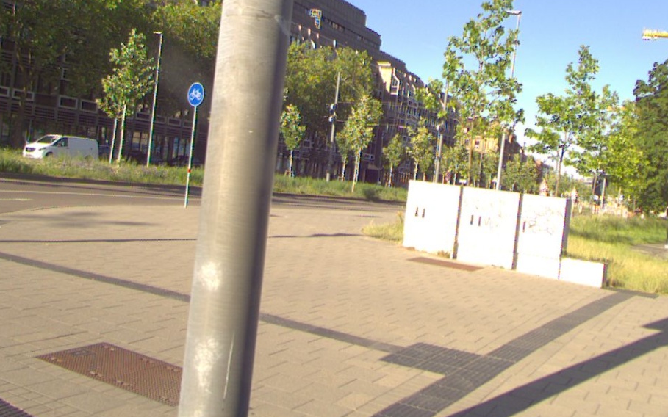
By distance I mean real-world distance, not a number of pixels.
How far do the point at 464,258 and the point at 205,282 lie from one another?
22.8ft

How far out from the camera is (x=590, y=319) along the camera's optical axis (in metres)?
8.93

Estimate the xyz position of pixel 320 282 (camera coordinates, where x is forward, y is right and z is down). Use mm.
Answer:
(9505, -167, 923)

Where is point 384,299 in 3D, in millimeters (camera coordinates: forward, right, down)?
(8811, 621, 1056)

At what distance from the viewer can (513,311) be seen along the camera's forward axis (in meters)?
8.88

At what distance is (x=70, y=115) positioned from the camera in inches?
2728

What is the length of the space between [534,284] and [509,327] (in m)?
4.33

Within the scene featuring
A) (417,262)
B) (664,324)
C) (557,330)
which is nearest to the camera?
(557,330)

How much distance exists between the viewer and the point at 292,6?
2755mm

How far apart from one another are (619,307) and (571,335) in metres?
2.88

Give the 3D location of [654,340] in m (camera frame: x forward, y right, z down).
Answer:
(7.95, 3.53, 1.39)

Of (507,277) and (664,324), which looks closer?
(664,324)

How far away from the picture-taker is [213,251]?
1144cm

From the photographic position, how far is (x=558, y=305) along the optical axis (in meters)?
9.86

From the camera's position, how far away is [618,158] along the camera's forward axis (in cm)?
4190

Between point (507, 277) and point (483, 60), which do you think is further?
point (483, 60)

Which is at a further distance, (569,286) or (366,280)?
(569,286)

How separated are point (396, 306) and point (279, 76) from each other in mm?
5867

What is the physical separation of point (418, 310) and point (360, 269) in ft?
9.52

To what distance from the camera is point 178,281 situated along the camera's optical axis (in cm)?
841

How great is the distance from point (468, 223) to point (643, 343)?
6.50m

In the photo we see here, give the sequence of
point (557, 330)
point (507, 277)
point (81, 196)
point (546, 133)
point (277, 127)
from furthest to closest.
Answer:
point (546, 133) > point (81, 196) > point (507, 277) > point (557, 330) > point (277, 127)

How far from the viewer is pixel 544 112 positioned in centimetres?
3280
